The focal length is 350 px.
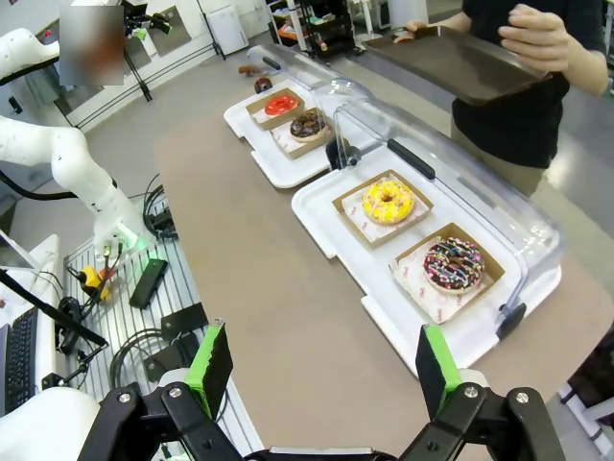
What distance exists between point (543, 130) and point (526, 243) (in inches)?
20.36

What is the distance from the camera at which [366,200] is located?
2.083 feet

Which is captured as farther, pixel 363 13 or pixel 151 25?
pixel 363 13

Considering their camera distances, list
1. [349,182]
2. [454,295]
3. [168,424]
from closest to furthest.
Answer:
[168,424], [454,295], [349,182]

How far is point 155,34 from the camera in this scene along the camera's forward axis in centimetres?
341.8

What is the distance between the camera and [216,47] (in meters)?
3.890

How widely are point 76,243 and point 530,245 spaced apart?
9.456ft

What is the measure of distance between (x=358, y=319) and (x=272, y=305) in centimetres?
14.9

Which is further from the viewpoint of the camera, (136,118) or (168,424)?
(136,118)

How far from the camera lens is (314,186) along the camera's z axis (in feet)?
2.304

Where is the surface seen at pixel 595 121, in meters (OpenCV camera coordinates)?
(2.080, -0.850, 1.803)

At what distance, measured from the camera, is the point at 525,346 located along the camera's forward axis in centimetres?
43.4

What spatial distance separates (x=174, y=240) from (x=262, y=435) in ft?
2.191

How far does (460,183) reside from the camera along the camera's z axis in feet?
1.307

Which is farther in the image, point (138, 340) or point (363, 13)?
point (363, 13)

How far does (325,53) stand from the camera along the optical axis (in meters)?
3.015

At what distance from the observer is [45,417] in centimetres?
27.3

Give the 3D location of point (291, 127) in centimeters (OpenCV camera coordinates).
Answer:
(-4.5, -28.0, 84.8)

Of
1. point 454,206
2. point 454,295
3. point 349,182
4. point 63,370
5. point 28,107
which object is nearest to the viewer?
point 454,295

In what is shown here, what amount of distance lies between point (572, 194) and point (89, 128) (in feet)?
16.105

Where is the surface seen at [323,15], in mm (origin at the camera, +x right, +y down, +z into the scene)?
(144, -2161, 2906)

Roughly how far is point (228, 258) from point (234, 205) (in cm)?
14.4

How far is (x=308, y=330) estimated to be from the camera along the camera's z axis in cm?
54.5
